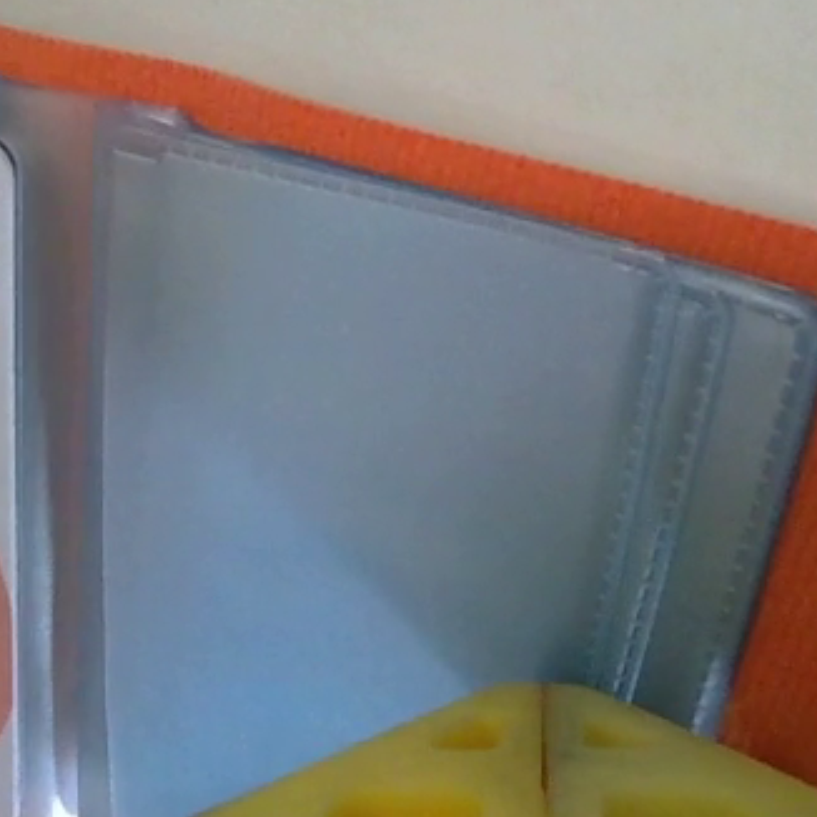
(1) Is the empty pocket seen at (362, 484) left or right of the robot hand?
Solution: Left.
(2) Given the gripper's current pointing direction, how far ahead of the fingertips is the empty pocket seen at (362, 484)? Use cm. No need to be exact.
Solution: 1 centimetre.
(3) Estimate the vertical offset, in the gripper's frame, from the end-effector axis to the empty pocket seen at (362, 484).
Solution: Move 22 mm up.
